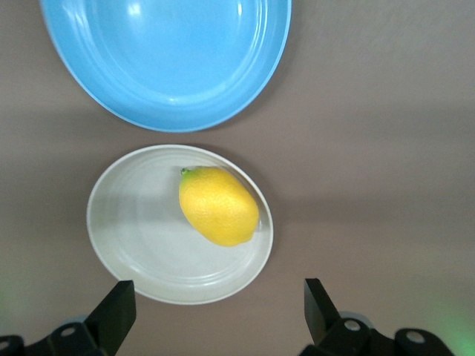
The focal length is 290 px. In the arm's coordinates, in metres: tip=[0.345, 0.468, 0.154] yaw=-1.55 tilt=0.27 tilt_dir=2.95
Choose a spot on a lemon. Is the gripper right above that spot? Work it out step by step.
Lemon: pixel (219, 206)
Where the gripper would land: (232, 202)
Offset right in the picture ~ -0.012 m
Offset up in the picture ~ -0.003 m
Picture right, in the arm's axes = (cos(yaw), sin(yaw)) = (cos(-1.55), sin(-1.55)) = (0.021, -1.000)
Picture up, in the arm's axes = (-sin(yaw), cos(yaw)) = (1.000, 0.021)
Move = offset right * picture right + offset up * picture up = -0.012 * (0.021, -1.000) + (-0.003) * (1.000, 0.021) = (-0.003, 0.012) m
Target = tip + move = (0.345, 0.468) + (-0.003, 0.012) = (0.342, 0.480) m
Length of the move = sqrt((-0.003)**2 + 0.012**2) = 0.012 m
Lined up (within 0.02 m)? 0.012 < 0.02, so yes
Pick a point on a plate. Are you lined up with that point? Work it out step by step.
Plate: pixel (141, 238)
Where the gripper would land: (232, 202)
Offset right in the picture ~ -0.110 m
Offset up in the picture ~ -0.071 m
Picture right, in the arm's axes = (cos(yaw), sin(yaw)) = (cos(-1.55), sin(-1.55)) = (0.021, -1.000)
Picture up, in the arm's axes = (-sin(yaw), cos(yaw)) = (1.000, 0.021)
Move = offset right * picture right + offset up * picture up = -0.110 * (0.021, -1.000) + (-0.071) * (1.000, 0.021) = (-0.073, 0.109) m
Target = tip + move = (0.345, 0.468) + (-0.073, 0.109) = (0.272, 0.577) m
Length of the move = sqrt((-0.073)**2 + 0.109**2) = 0.131 m
Lined up (within 0.02 m)? 0.131 >= 0.02, so no
